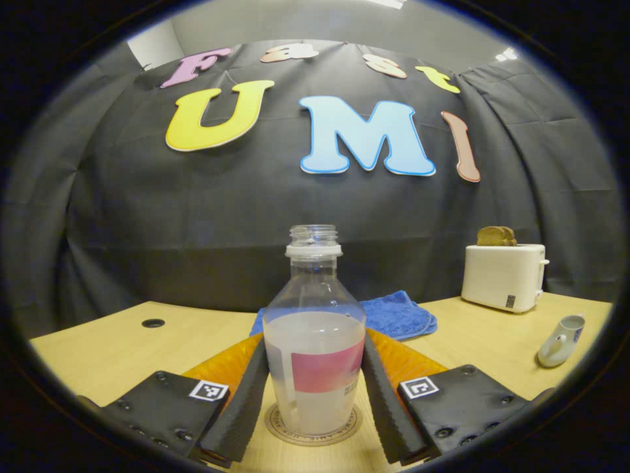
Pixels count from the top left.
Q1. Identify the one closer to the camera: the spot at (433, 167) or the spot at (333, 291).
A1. The spot at (333, 291).

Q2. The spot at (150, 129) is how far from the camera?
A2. 45.3 cm.

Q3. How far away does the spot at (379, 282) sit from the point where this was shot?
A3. 48.8 cm.

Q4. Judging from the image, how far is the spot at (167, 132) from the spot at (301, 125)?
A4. 43.1 cm.

